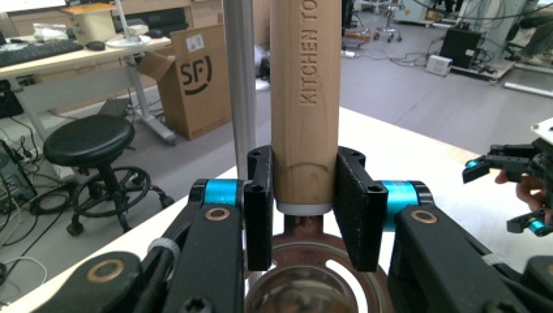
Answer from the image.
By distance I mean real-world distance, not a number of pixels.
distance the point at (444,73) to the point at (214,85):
2399mm.
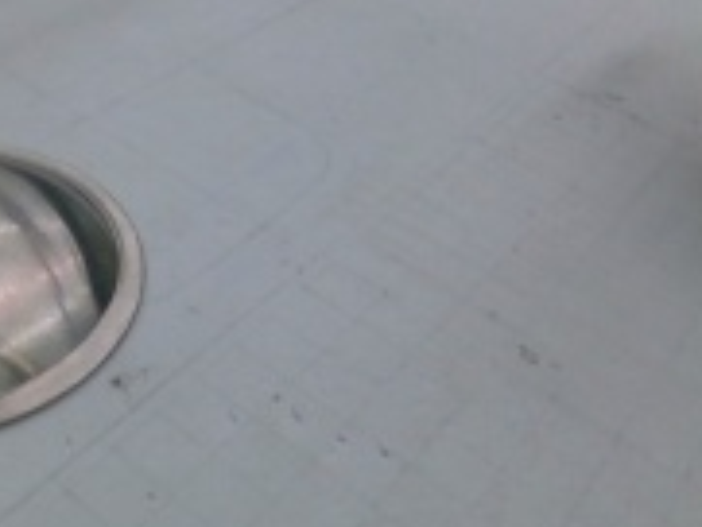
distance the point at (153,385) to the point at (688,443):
182mm.
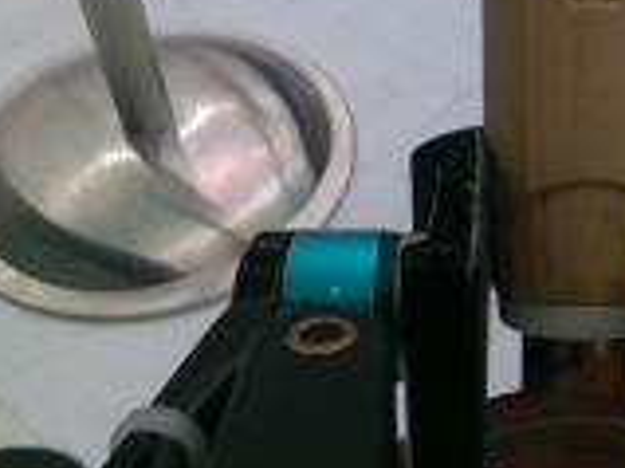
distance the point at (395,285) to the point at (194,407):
20mm.
